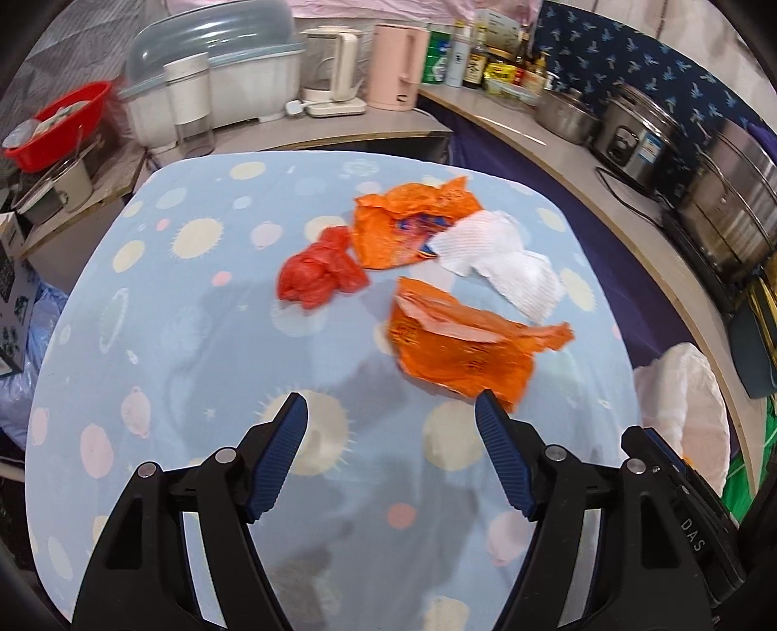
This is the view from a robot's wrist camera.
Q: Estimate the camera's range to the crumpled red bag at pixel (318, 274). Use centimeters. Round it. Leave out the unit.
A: 22
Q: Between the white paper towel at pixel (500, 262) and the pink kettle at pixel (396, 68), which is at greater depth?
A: pink kettle
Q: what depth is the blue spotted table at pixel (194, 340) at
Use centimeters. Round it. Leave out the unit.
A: 21
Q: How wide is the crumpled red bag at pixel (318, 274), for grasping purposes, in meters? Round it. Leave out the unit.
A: 0.07
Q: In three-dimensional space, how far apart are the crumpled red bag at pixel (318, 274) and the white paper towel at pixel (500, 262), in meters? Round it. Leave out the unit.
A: 0.17
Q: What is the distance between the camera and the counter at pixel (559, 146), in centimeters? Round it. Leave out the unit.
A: 56
